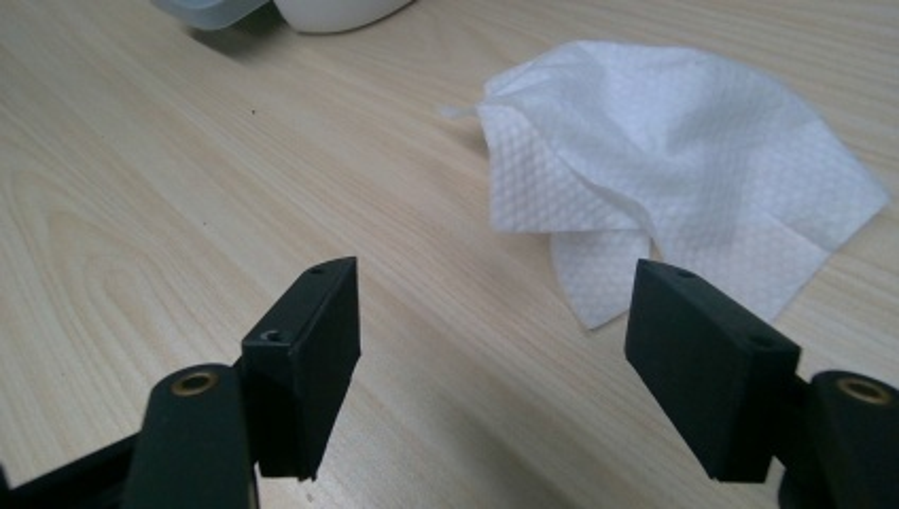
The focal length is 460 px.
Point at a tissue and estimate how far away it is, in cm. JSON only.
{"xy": [681, 160], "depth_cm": 13.9}
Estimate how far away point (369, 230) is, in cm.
16.9
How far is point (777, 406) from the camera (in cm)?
6.5
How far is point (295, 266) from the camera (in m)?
0.17
